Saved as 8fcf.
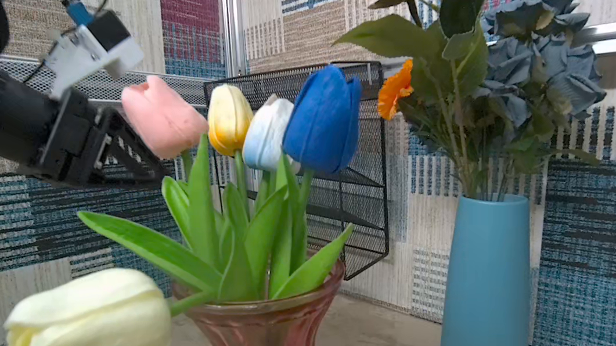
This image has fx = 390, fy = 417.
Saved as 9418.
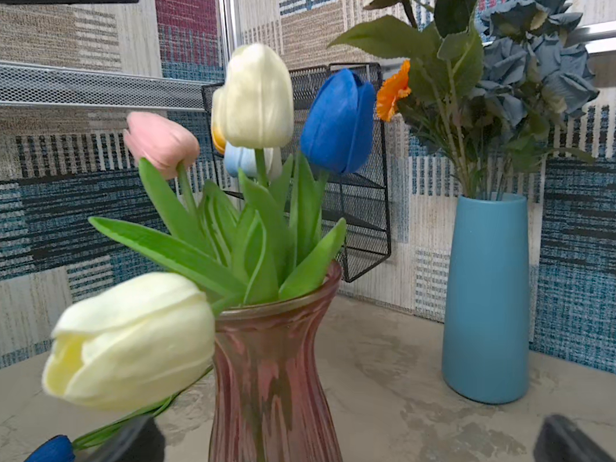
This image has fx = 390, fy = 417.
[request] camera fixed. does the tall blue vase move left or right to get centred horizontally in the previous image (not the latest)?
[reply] left
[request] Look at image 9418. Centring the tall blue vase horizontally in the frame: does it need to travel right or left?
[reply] left
